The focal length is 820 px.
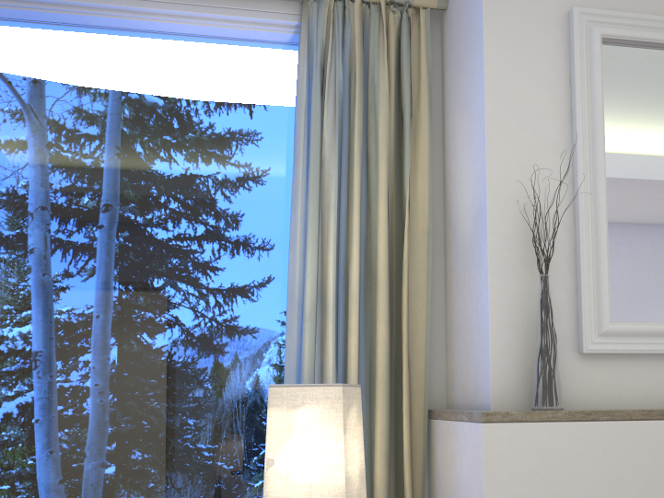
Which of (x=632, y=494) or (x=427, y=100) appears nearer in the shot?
(x=632, y=494)

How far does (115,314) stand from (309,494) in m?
0.86

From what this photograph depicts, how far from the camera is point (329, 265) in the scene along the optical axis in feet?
7.70

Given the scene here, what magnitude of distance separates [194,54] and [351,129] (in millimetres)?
541

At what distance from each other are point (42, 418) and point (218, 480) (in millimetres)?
520

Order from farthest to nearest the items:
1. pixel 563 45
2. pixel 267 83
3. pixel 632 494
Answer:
pixel 267 83 → pixel 563 45 → pixel 632 494

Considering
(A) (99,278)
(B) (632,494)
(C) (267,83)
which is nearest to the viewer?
(B) (632,494)

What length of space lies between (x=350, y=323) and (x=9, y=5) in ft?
4.32

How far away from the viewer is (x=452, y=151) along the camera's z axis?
8.07 ft

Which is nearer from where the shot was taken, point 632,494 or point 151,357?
point 632,494

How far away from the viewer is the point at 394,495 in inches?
90.4

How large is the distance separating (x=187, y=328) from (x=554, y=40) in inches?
51.8

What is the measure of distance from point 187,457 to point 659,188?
5.04 ft

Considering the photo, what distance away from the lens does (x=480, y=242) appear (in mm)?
2181

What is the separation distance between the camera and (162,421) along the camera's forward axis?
2359 mm

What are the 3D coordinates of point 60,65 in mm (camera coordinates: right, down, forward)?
(-788, -528, 2500)

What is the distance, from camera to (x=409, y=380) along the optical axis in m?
2.33

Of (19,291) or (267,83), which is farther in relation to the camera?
(267,83)

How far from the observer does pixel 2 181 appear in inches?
95.0

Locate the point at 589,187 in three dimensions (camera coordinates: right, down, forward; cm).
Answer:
(69, -16, 217)

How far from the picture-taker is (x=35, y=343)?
7.69 feet

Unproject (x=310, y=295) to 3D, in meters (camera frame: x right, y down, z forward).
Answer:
(-0.06, 0.13, 2.33)

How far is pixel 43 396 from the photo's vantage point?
2321mm
